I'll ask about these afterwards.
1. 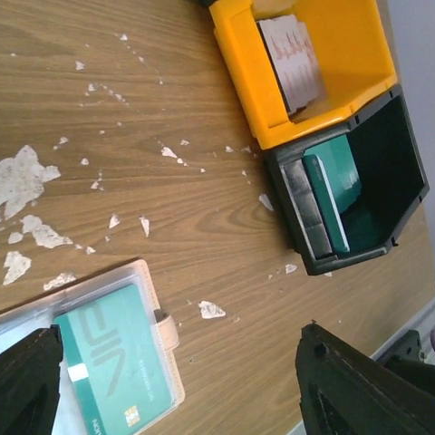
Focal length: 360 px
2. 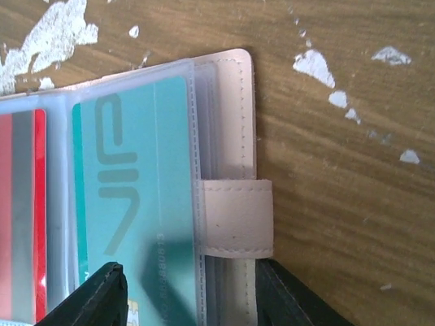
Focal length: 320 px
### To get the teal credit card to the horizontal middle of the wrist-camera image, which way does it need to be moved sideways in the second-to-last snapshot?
right

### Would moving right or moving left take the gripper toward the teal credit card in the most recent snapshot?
left

